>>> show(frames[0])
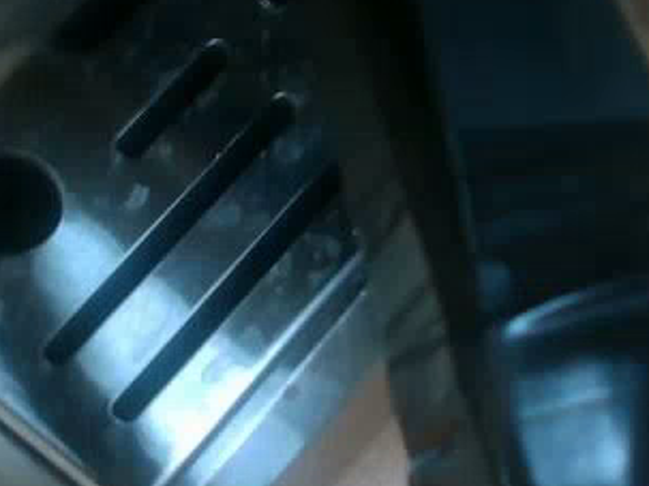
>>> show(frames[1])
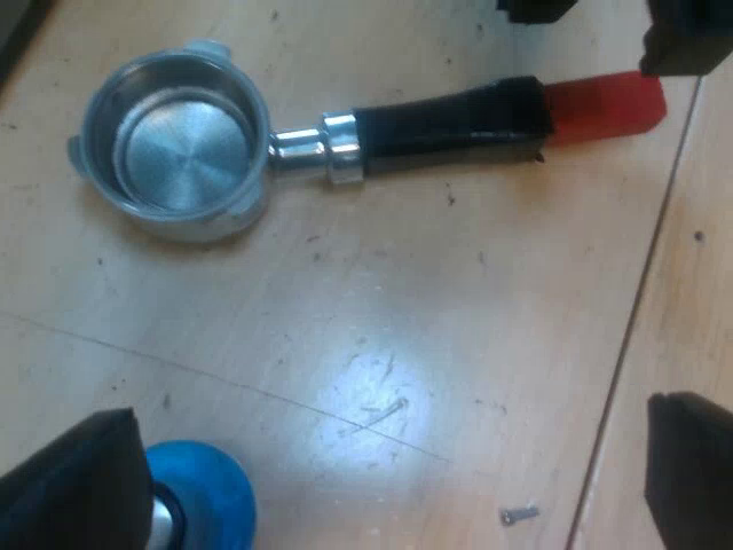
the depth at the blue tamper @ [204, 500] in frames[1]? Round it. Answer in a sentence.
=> In camera coordinates, the blue tamper @ [204, 500] in frames[1] has a depth of 20 cm.
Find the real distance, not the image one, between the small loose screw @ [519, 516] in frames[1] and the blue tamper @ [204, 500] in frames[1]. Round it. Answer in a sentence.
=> The straight-line distance between the small loose screw @ [519, 516] in frames[1] and the blue tamper @ [204, 500] in frames[1] is 11 cm.
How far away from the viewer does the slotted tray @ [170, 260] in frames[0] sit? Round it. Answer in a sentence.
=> The slotted tray @ [170, 260] in frames[0] is at a depth of 23 cm.
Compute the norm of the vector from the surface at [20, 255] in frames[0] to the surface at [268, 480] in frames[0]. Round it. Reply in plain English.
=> Straight-line distance, the surface at [20, 255] in frames[0] to the surface at [268, 480] in frames[0]: 6 cm.
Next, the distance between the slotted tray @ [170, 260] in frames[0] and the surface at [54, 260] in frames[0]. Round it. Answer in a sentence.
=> The direct distance between the slotted tray @ [170, 260] in frames[0] and the surface at [54, 260] in frames[0] works out to 2 cm.
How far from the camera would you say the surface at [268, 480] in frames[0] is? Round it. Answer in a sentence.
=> The distance from the camera to the surface at [268, 480] in frames[0] is 23 cm.
